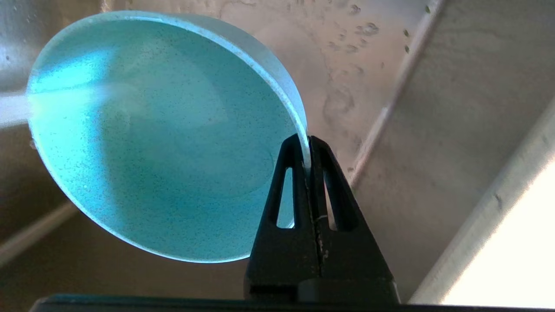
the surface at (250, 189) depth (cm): 17
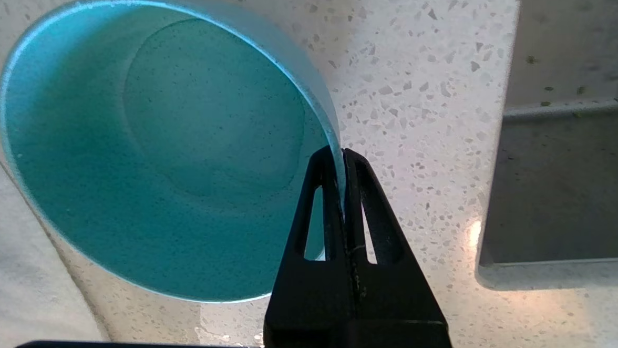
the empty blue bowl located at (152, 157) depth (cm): 17
